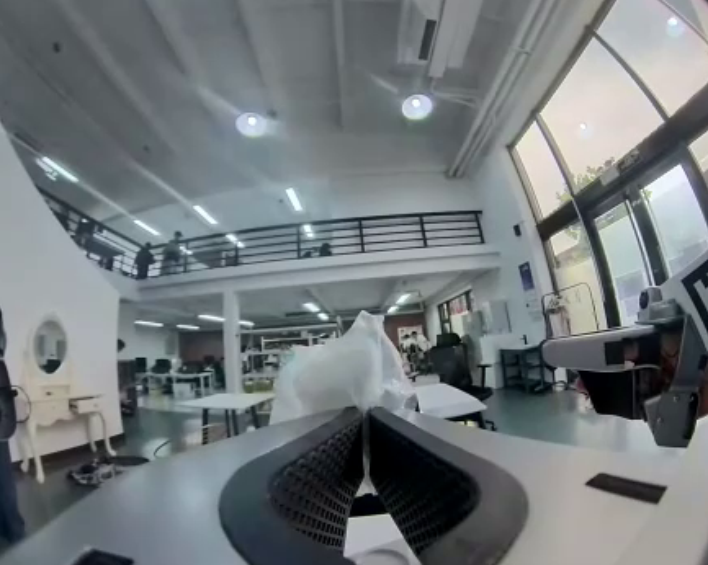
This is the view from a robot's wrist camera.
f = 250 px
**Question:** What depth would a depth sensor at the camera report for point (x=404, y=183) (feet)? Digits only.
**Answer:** 17.3

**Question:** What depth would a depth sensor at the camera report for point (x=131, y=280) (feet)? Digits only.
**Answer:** 14.3

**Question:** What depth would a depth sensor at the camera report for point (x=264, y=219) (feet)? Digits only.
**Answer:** 23.8

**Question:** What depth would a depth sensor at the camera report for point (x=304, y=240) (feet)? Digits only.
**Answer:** 16.3

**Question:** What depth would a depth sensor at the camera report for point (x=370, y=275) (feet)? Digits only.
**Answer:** 14.8

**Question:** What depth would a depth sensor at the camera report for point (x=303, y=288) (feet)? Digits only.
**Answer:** 15.6

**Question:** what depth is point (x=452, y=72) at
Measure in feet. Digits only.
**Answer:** 11.3

